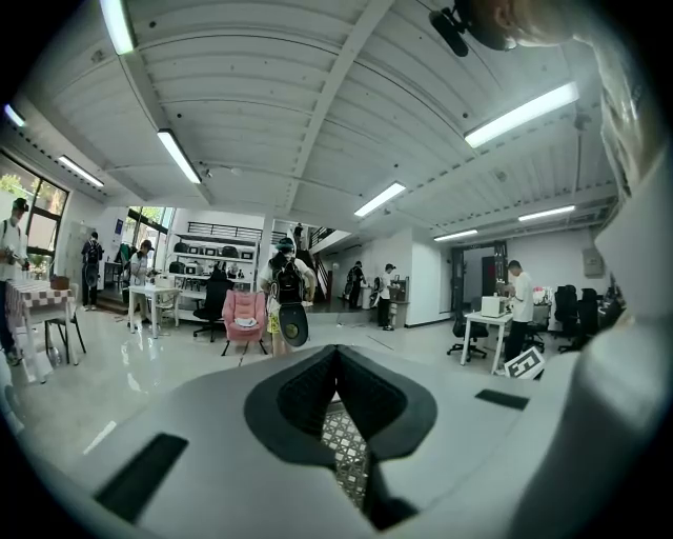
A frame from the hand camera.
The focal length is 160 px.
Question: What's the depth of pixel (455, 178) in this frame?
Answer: That's 6.0 feet.

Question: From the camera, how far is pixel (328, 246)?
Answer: It's about 17.7 feet away.

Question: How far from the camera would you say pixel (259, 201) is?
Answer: It's about 10.8 feet away.

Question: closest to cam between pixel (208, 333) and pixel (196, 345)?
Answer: Pixel (196, 345) is closer to the camera.

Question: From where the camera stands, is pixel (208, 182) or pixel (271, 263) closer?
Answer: Pixel (271, 263) sits closer.

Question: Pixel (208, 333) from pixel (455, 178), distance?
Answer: roughly 15.7 feet

